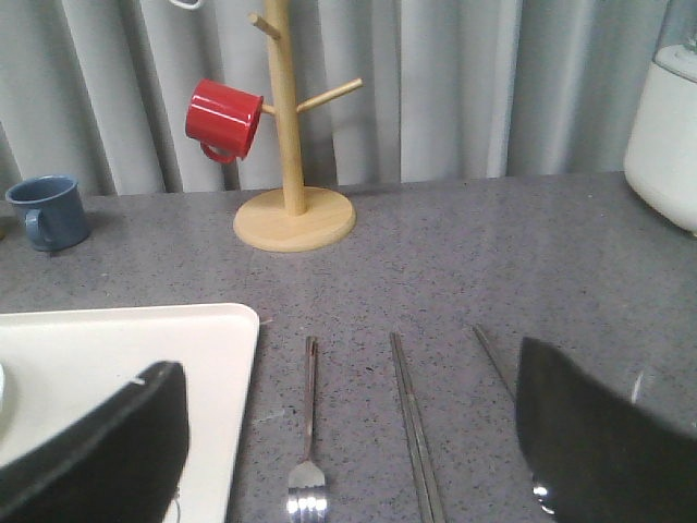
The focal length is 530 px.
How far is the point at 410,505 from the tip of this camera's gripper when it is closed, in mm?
262

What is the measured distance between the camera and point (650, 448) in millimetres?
76

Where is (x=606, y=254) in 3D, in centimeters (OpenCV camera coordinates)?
(27.6, 0.6, 57.2)

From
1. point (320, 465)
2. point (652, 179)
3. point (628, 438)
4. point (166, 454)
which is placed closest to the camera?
point (628, 438)

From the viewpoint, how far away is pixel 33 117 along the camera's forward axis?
2.279 feet

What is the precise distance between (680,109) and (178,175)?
0.61m

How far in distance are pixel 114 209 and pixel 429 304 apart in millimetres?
448

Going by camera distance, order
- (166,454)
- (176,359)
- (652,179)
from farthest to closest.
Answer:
(652,179)
(176,359)
(166,454)

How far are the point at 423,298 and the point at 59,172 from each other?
53.5 cm

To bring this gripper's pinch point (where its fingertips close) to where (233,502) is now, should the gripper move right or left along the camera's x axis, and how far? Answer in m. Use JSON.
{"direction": "left", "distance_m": 0.075}

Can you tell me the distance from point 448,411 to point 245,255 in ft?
0.98

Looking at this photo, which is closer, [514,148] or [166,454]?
[166,454]

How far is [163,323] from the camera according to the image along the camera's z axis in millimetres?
501

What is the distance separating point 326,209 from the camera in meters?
0.66

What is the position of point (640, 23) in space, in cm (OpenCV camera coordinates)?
(35.8, -27.2, 65.4)

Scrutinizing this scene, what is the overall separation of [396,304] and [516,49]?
364 millimetres

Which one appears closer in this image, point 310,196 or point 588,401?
point 588,401

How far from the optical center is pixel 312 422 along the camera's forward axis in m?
0.40

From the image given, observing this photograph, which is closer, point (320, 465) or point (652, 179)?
point (320, 465)

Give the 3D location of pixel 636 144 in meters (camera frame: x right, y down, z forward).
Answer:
(0.345, -0.124, 0.641)

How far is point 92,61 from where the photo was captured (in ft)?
2.14

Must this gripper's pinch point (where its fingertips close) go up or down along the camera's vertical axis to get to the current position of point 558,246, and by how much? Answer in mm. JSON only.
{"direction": "up", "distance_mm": 34}

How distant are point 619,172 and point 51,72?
0.75 m

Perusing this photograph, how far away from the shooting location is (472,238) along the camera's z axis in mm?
613

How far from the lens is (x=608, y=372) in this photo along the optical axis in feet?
1.41

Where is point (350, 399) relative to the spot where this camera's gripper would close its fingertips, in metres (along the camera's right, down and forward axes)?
(0.001, 0.085, 0.300)

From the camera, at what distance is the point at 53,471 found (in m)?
0.07
